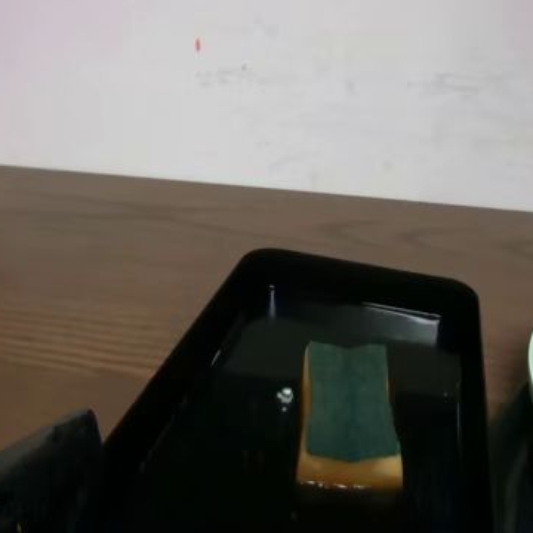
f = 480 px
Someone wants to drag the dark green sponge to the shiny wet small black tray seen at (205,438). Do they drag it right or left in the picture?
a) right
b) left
b

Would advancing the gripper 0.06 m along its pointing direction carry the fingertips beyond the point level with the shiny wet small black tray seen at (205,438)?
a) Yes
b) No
b

